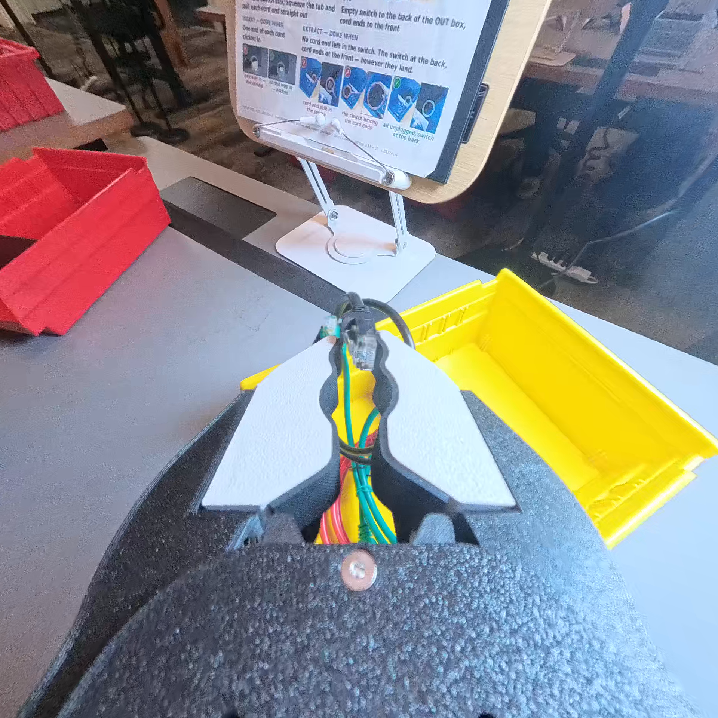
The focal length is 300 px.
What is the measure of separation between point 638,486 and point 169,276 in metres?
0.594

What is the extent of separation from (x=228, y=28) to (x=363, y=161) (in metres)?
0.238

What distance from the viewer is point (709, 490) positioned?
283mm

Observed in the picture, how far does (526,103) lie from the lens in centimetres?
113.5

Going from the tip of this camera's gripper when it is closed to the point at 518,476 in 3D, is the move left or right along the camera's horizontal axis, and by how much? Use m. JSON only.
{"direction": "right", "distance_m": 0.037}

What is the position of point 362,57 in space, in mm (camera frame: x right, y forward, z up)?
(3, 278, 279)

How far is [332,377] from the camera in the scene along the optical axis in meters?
0.103

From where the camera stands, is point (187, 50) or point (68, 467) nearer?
point (68, 467)

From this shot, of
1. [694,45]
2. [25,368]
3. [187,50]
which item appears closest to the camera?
[25,368]

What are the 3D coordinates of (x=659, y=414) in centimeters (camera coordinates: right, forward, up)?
(22.7, 22.8, -4.2)

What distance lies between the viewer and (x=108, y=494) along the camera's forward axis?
292 millimetres

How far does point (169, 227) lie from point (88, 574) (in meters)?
0.512

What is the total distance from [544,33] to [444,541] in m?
1.709

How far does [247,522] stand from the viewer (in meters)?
0.060

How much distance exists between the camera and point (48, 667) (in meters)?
0.226

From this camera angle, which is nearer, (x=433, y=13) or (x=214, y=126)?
(x=433, y=13)

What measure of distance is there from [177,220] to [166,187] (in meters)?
0.132

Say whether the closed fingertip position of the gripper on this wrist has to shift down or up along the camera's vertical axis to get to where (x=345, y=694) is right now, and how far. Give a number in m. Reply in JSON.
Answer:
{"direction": "down", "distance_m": 0.051}

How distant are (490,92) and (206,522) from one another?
0.333m

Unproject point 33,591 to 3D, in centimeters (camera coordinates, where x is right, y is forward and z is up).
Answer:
(-27.2, 25.2, -19.4)

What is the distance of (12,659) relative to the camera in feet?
0.751

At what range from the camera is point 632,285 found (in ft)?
4.633

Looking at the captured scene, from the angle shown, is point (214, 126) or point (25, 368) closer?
point (25, 368)

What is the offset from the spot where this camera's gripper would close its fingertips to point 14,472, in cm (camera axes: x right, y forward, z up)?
(-34.9, 16.2, -12.3)

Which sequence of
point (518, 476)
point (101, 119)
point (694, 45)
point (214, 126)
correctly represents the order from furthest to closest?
1. point (214, 126)
2. point (694, 45)
3. point (101, 119)
4. point (518, 476)

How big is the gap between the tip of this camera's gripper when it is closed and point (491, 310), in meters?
0.248

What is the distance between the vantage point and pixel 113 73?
8.400 ft
